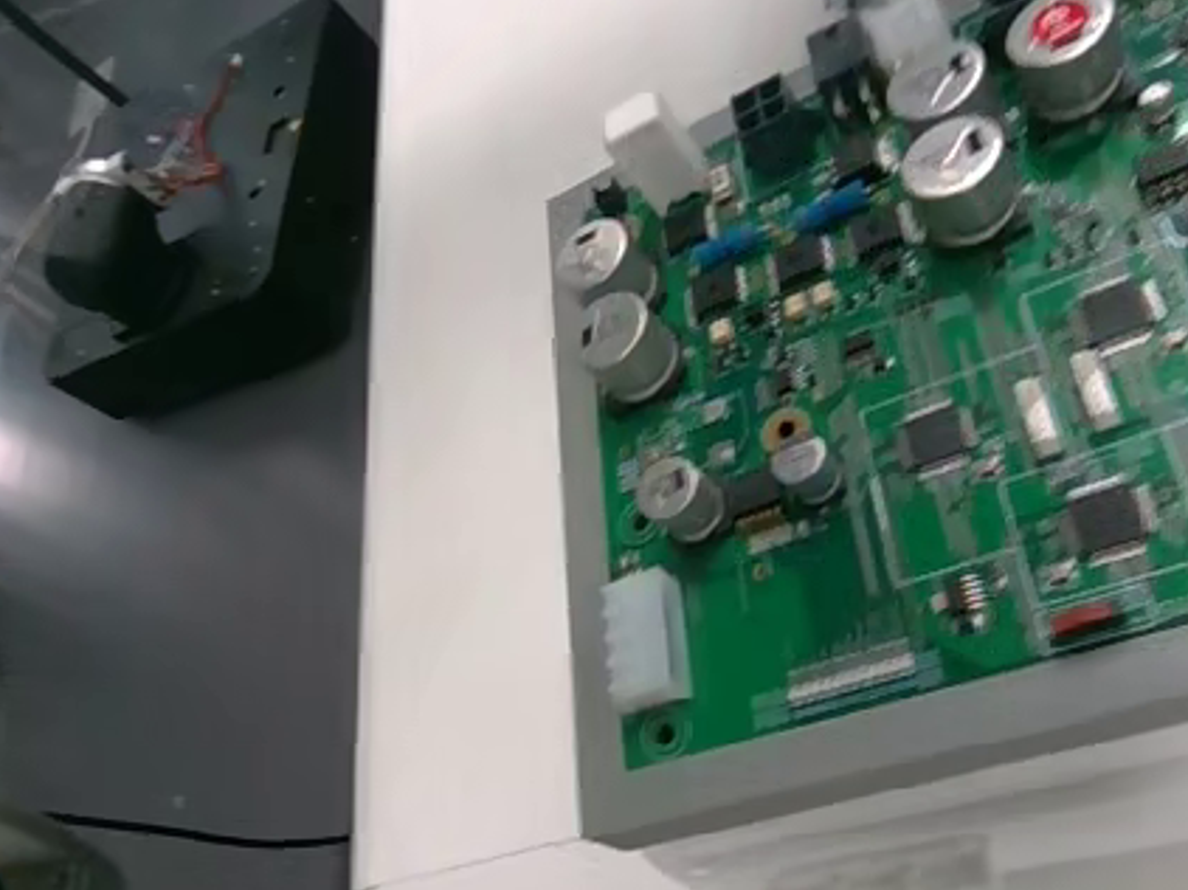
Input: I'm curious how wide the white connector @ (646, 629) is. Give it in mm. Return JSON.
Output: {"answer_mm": 14}
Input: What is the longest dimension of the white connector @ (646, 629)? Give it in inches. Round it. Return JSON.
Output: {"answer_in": 1}
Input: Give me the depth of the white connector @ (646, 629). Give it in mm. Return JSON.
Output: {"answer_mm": 198}
